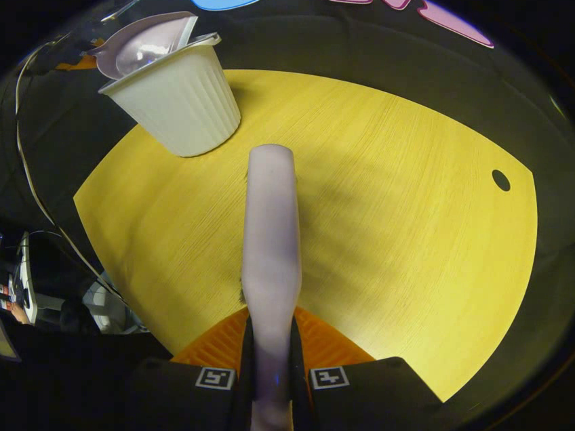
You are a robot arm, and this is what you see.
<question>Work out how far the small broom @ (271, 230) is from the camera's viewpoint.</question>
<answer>12.5 centimeters</answer>
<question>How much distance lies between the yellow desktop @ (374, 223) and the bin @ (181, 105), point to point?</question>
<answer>33.5 centimeters</answer>
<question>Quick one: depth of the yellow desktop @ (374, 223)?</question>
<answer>27.9 centimeters</answer>
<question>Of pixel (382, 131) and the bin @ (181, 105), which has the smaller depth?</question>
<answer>the bin @ (181, 105)</answer>
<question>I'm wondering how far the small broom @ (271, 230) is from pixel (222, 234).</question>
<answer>19.9 centimeters</answer>
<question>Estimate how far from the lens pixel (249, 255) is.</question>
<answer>12.0 centimeters</answer>
